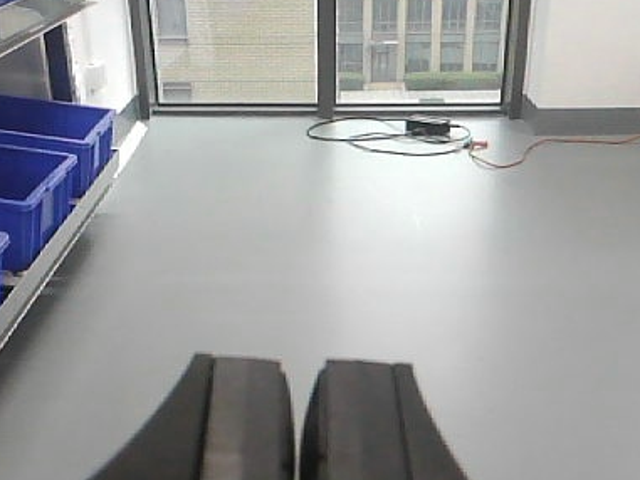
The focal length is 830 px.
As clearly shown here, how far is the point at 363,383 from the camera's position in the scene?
0.378ft

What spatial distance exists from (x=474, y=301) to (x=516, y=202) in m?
0.723

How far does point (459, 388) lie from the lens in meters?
1.715

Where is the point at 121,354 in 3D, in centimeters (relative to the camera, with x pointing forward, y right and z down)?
(184.4, -44.0, 25.7)

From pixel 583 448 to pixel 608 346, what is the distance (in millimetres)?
396

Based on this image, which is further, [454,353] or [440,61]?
[440,61]

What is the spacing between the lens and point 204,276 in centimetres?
221.4

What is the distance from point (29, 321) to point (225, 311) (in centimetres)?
47.5

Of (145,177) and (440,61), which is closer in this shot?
(145,177)

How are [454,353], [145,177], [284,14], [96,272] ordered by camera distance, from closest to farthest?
[454,353], [96,272], [145,177], [284,14]

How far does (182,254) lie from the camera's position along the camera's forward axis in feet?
7.695

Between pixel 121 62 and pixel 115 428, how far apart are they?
214.3 cm

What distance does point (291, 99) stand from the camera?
374.6 centimetres

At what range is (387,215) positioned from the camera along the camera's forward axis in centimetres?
260.7

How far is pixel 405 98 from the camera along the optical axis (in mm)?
3719

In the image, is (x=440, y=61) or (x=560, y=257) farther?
(x=440, y=61)

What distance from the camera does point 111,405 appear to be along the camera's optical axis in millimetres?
1666

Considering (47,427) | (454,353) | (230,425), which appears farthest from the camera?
(454,353)

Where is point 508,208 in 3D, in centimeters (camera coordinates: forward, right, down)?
(264.5, 59.0, -9.7)

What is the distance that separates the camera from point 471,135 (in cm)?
337.9

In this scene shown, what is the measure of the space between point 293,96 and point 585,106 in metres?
1.230

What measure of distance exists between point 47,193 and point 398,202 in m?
1.231

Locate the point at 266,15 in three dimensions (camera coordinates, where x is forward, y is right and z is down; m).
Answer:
(3.620, -0.230, -0.977)
